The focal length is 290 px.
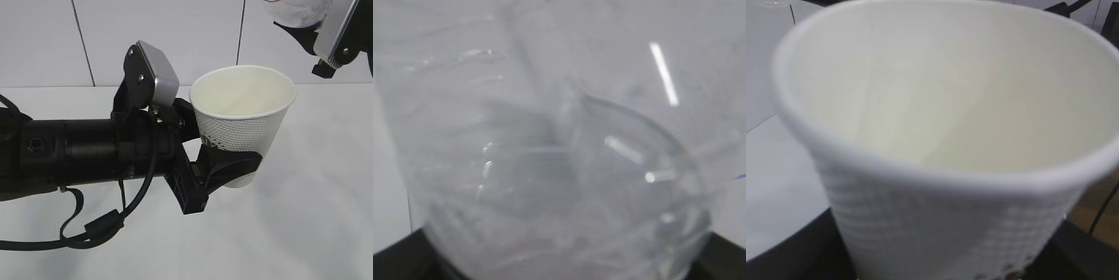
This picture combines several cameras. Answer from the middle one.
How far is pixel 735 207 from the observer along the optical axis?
36.8 cm
